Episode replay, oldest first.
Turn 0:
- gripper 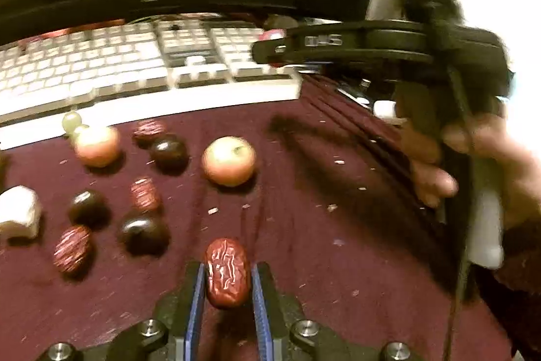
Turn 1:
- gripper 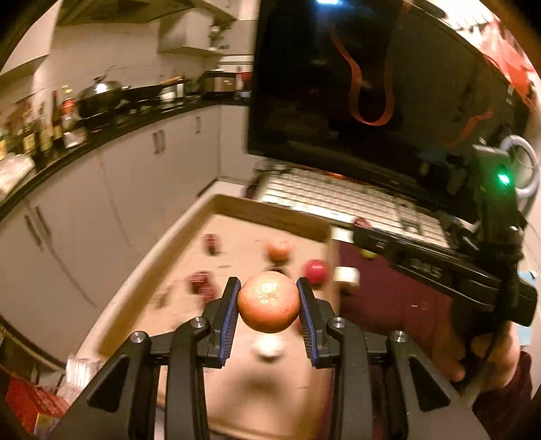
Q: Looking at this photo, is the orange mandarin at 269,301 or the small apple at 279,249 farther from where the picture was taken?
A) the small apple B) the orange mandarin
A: A
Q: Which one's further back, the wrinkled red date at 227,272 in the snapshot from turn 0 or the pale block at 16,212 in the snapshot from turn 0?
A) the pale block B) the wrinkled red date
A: A
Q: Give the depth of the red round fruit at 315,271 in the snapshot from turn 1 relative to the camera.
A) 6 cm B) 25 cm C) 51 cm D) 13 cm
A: B
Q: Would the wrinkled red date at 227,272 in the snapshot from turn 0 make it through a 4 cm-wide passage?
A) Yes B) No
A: A
